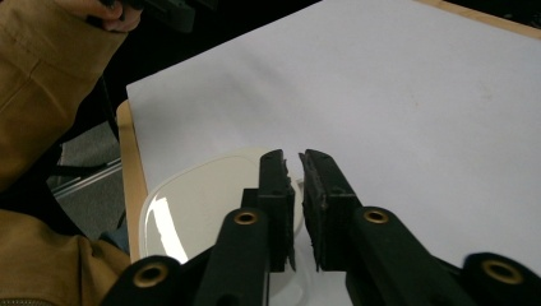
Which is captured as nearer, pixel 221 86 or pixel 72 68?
pixel 72 68

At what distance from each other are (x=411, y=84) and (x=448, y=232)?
0.191 metres

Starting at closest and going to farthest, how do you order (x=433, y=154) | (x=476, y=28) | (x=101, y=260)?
1. (x=433, y=154)
2. (x=101, y=260)
3. (x=476, y=28)

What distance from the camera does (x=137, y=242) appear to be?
27.3cm

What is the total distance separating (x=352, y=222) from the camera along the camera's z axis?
6.8cm

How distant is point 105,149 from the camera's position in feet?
4.330

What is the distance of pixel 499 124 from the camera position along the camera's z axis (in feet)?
0.904

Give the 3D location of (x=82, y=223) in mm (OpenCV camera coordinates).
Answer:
(-756, 287, 1108)

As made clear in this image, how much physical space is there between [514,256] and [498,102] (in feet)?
0.563

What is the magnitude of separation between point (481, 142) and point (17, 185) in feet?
1.613

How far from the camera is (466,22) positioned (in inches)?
15.64

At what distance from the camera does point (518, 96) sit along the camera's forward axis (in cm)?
29.3

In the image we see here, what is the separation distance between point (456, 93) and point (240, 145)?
0.255 m

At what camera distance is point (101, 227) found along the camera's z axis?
3.544 feet

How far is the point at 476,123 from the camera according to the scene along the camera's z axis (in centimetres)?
28.2

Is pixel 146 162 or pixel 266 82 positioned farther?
pixel 266 82

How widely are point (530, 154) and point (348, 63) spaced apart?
22.8cm

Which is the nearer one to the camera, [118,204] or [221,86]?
[221,86]

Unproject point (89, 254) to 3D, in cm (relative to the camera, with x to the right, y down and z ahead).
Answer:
(-19.9, 11.2, 30.3)

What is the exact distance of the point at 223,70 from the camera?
17.54 inches

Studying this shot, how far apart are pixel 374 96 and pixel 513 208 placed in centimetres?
17.7

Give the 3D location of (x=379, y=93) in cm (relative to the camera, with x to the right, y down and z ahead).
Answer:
(13.4, -7.2, 33.8)

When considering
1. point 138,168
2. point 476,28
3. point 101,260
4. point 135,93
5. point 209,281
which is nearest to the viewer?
point 209,281
